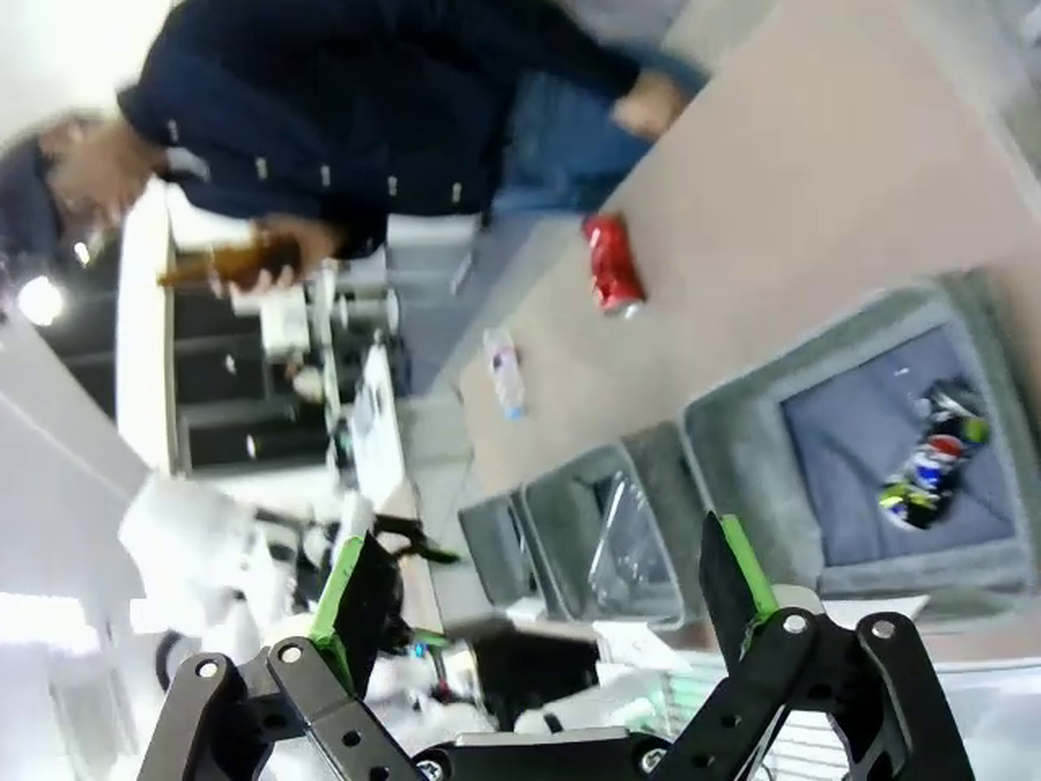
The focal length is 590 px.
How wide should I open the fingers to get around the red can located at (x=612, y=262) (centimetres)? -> About 5.5 centimetres across.
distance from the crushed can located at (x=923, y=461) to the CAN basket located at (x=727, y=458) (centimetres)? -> It's about 18.6 centimetres.
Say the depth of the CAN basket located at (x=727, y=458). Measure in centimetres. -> The depth is 52.3 centimetres.
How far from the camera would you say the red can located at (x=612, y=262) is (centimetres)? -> 70.6 centimetres.
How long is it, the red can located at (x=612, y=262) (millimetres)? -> Estimated 131 millimetres.
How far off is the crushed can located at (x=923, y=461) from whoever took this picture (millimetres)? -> It's roughly 376 millimetres from the lens.
